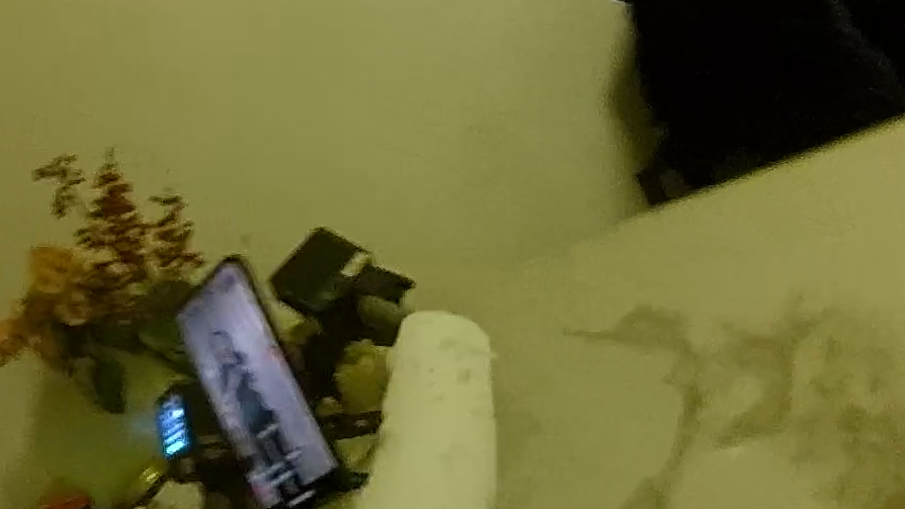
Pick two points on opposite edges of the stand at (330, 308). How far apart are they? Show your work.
Real size ≈ 10.4 cm
Edge pixels: (284, 262), (363, 340)
Size in pixels = √((363 - 284)² + (340 - 262)²) = 111 px
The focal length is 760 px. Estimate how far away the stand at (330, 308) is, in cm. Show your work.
Depth = focal length × real size / size in pixels = 760 × 10.4 / 111 = 71.2 cm
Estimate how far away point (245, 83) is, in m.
0.893
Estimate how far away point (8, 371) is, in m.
0.766
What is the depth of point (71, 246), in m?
0.728
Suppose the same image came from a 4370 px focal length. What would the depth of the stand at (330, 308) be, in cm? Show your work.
Depth = focal length × real size / size in pixels = 4370 × 10.4 / 111 = 409.4 cm
